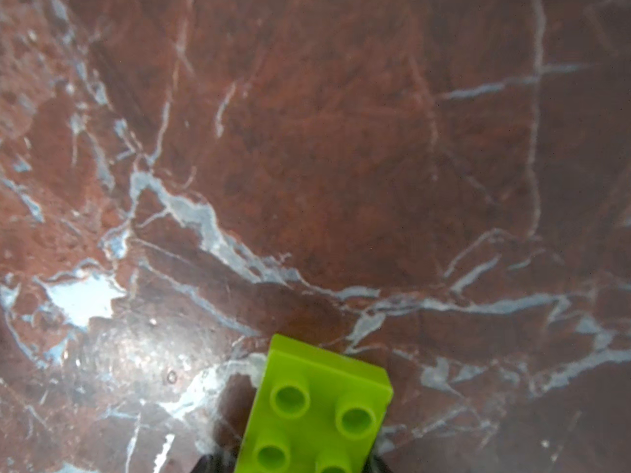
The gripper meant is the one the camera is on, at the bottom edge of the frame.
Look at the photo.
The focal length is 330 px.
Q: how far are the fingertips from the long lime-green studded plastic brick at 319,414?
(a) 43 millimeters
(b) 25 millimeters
b
